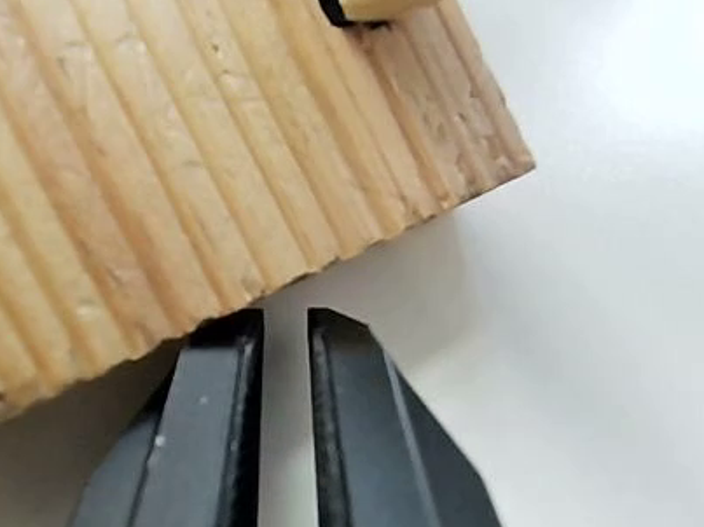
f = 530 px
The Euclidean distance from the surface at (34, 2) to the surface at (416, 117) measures 6.1cm.
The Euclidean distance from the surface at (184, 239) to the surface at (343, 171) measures 2.8cm.
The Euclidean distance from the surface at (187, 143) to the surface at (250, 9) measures 2.5cm.
